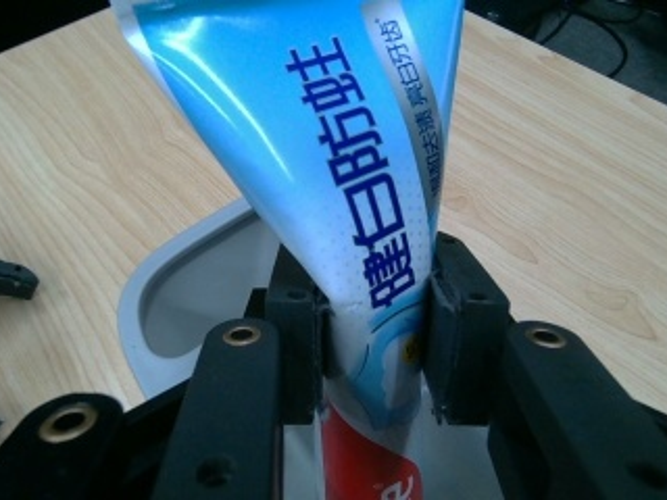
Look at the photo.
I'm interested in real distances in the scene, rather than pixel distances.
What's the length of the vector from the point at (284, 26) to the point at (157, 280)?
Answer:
8.4 cm
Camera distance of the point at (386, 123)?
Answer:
7.4 cm
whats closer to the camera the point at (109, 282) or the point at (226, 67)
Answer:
the point at (226, 67)
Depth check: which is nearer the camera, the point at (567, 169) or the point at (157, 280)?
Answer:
the point at (157, 280)
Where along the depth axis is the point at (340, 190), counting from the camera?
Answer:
7.4 cm
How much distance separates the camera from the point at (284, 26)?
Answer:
6.8 cm
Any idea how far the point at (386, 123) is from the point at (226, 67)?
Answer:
2.6 cm
